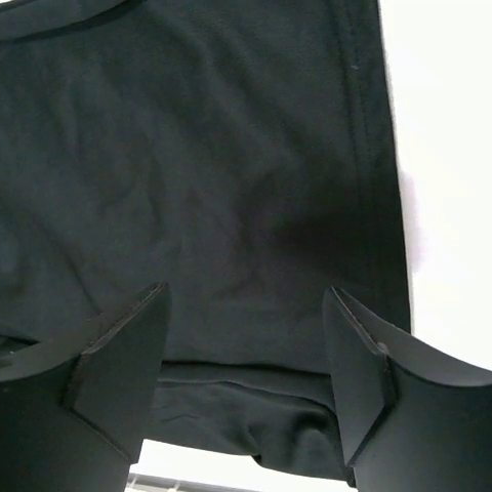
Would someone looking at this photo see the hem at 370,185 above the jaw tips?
yes
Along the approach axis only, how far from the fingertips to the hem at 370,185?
5.7 centimeters
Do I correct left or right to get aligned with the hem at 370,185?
right
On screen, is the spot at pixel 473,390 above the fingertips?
no
